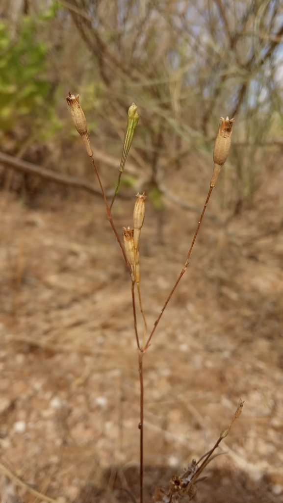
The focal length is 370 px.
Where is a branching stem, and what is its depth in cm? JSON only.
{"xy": [111, 217], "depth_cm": 8.8}
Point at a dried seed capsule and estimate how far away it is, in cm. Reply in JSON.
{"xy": [221, 147], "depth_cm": 7.7}
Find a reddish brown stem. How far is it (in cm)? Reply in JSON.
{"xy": [181, 274], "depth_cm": 8.6}
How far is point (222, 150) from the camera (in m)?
0.077
